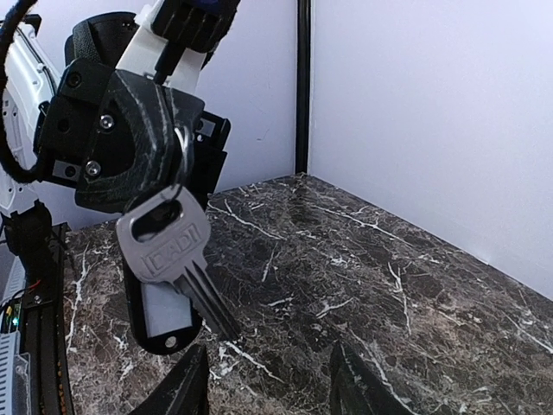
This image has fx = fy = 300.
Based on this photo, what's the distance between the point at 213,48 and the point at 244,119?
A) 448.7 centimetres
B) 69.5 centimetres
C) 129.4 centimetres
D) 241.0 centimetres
B
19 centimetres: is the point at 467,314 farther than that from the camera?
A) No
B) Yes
B
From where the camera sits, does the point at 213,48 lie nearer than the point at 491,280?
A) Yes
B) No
A
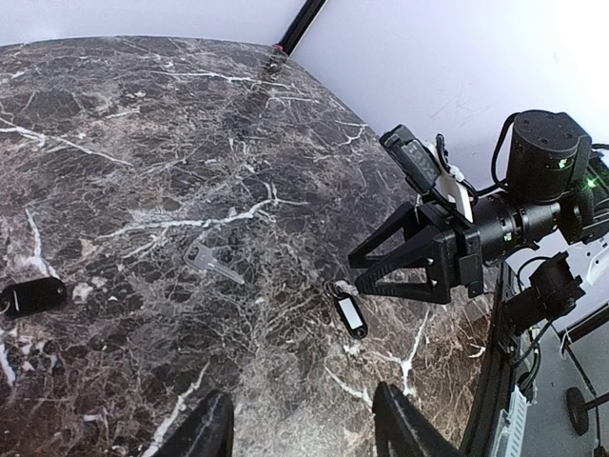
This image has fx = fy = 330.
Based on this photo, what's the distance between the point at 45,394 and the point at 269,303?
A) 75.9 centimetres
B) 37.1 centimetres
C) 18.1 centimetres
C
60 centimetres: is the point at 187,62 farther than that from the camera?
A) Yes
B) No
B
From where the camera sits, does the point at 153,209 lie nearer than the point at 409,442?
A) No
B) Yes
A
